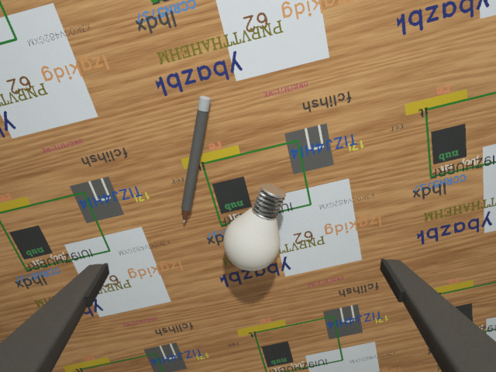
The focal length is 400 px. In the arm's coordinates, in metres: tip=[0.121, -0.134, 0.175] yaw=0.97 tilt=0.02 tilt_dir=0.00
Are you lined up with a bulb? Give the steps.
Bulb: at (256, 232)
Spot straight below the gripper: (240, 108)
Error right in the picture: about 0.012 m
Error up in the picture: about -0.104 m
Picture right, in the arm's axes = (cos(yaw), sin(yaw)) = (cos(0.97), sin(0.97)) = (0.565, 0.825)
Picture up, in the arm's axes = (-sin(yaw), cos(yaw)) = (-0.825, 0.565)
Move = error right * picture right + error up * picture up = 0.012 * (0.565, 0.825) + (-0.104) * (-0.825, 0.565) = (0.093, -0.049) m
Goal = tip + move = (0.121, -0.134) + (0.093, -0.049) = (0.214, -0.183) m
Length of the move = sqrt(0.093^2 + (-0.049)^2) = 0.105 m
Lined up (within 0.02 m)? 0.105 >= 0.02, so no
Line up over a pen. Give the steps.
Pen: at (195, 155)
Spot straight below the gripper: (240, 108)
Error right in the picture: about -0.043 m
Error up in the picture: about -0.042 m
Picture right, in the arm's axes = (cos(yaw), sin(yaw)) = (cos(0.97), sin(0.97)) = (0.565, 0.825)
Picture up, in the arm's axes = (-sin(yaw), cos(yaw)) = (-0.825, 0.565)
Move = error right * picture right + error up * picture up = -0.043 * (0.565, 0.825) + (-0.042) * (-0.825, 0.565) = (0.010, -0.059) m
Goal = tip + move = (0.121, -0.134) + (0.010, -0.059) = (0.131, -0.193) m
Length of the move = sqrt(0.010^2 + (-0.059)^2) = 0.060 m
Lined up already (within 0.02 m)? 0.060 >= 0.02, so no
